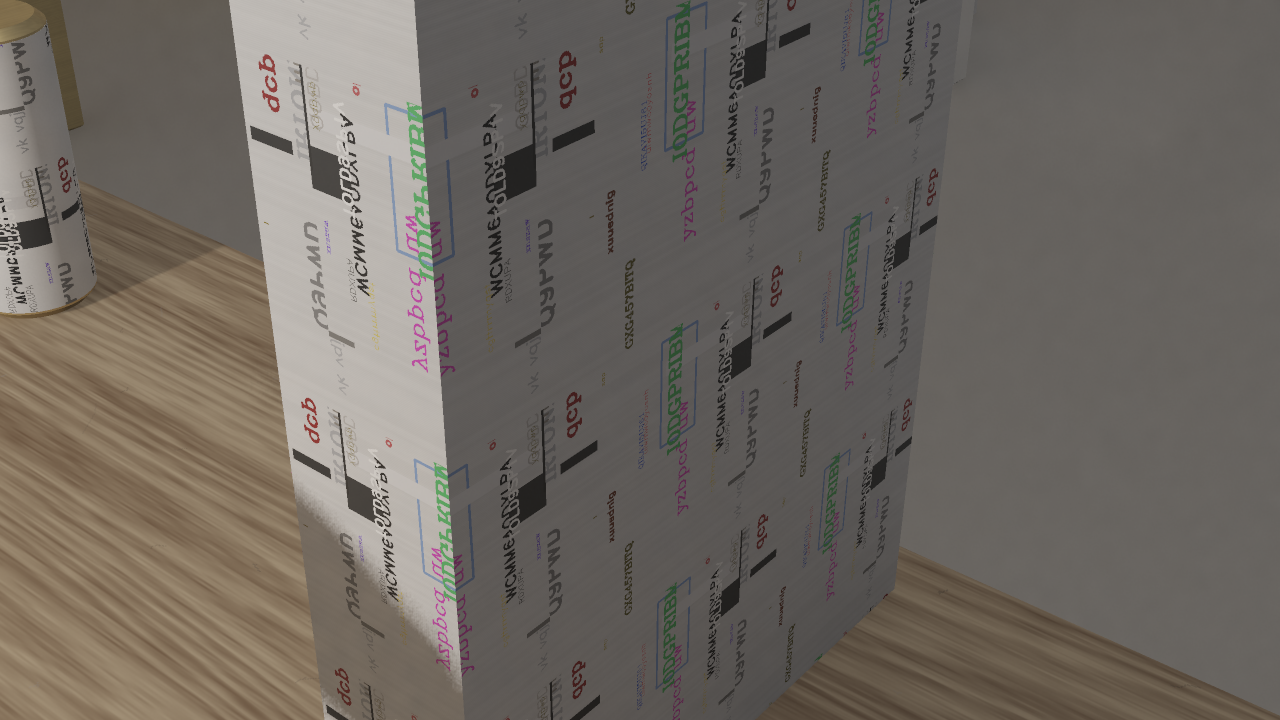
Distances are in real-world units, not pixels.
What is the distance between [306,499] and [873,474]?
0.662 ft

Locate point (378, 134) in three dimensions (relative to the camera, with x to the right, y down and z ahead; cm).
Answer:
(-5.0, -4.3, 29.6)

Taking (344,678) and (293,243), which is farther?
(344,678)

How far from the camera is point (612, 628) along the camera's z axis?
0.402m

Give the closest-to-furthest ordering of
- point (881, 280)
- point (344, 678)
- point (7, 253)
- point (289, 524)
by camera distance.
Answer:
point (344, 678)
point (881, 280)
point (289, 524)
point (7, 253)

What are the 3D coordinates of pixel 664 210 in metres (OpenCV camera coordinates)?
(0.006, -0.034, 0.357)

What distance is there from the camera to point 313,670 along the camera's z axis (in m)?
0.510

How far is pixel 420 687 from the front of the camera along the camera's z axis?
37.0 cm

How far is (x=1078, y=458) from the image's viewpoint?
1780mm

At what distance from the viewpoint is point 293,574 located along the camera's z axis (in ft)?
1.813

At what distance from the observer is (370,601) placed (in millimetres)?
369

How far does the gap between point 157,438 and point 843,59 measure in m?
0.352

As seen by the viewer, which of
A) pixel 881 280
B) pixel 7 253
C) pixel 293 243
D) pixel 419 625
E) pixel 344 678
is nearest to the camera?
pixel 293 243

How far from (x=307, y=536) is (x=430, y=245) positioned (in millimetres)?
107

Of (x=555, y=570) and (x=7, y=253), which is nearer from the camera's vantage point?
(x=555, y=570)

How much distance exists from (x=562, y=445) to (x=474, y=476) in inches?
1.14

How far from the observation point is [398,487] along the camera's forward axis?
341 millimetres

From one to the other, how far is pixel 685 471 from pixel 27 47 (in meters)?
0.398

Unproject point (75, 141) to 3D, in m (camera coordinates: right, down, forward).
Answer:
(-0.918, -0.355, 2.538)

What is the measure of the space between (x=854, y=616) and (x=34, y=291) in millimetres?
401

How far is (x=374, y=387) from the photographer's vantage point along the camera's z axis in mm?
331

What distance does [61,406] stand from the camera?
2.117 feet
